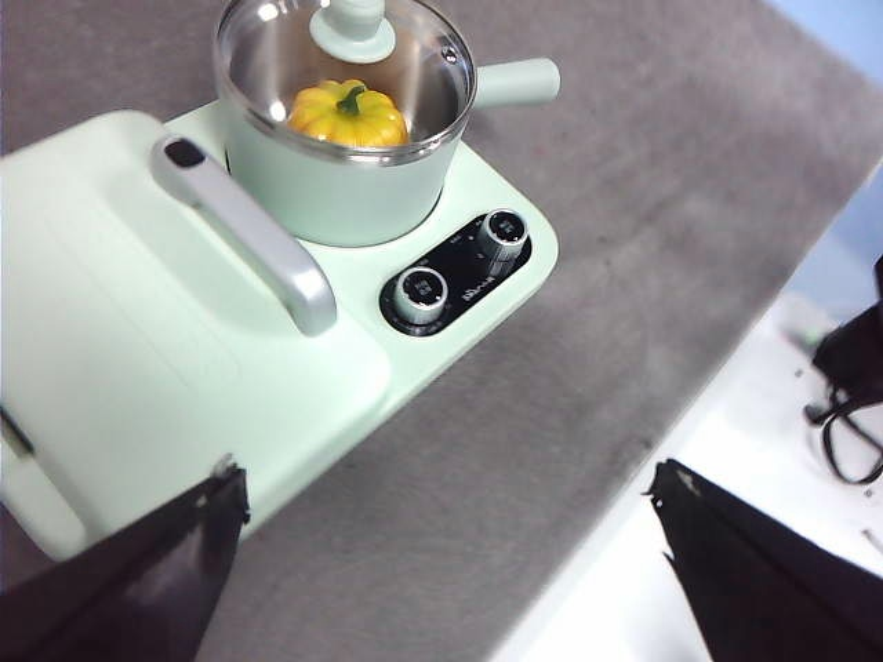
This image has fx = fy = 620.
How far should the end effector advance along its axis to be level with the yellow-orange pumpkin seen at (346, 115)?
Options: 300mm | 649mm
300mm
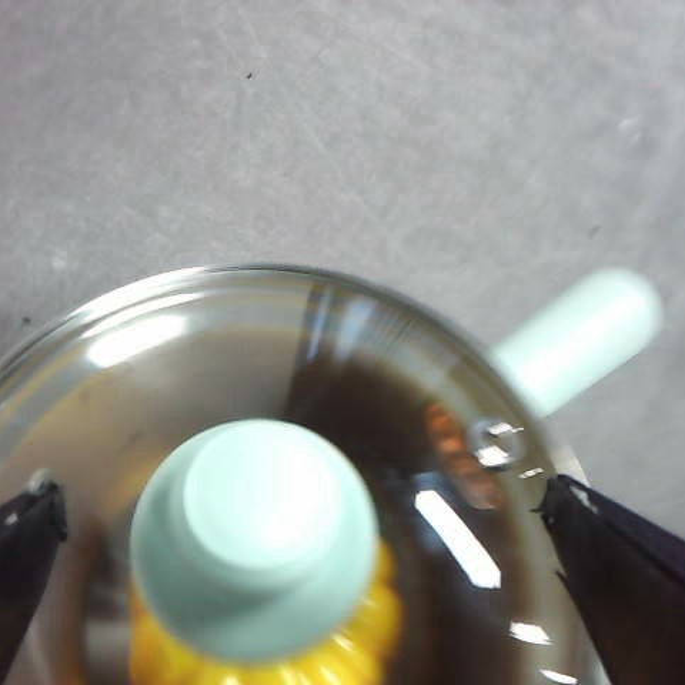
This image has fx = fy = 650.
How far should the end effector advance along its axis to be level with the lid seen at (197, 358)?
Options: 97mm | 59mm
59mm
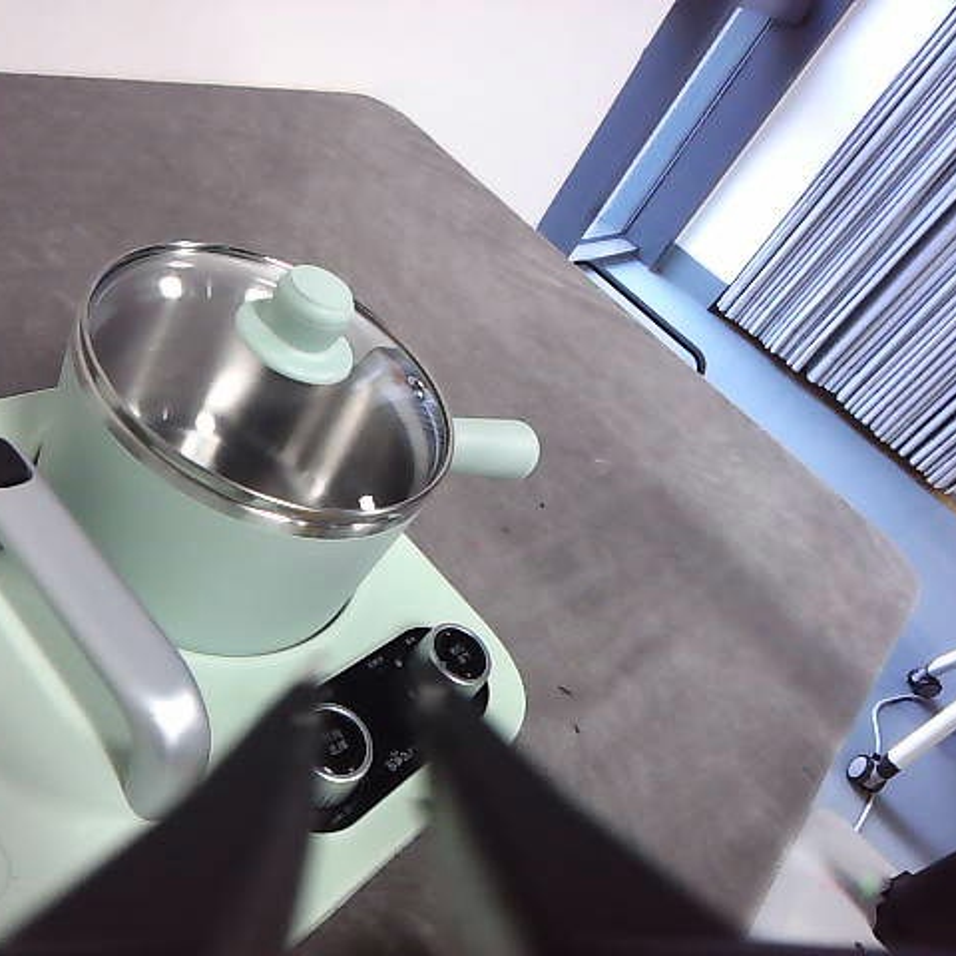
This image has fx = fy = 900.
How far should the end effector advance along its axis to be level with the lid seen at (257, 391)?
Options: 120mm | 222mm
222mm
